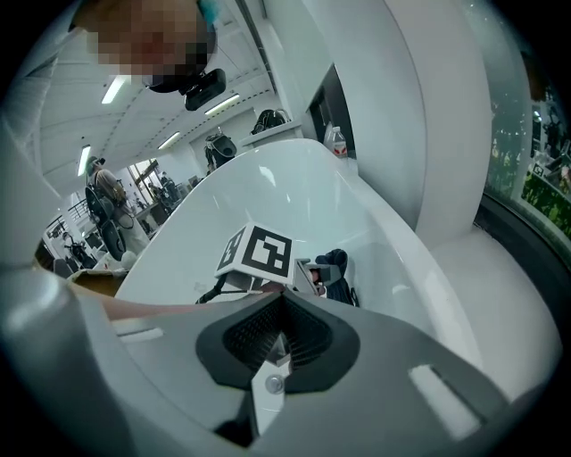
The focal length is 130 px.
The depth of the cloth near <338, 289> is 8.5 in.
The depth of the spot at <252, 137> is 35.1 in.
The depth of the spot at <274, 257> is 5.8 in.
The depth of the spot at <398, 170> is 5.7 in.
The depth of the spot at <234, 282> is 6.1 in.
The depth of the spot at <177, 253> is 16.2 in.
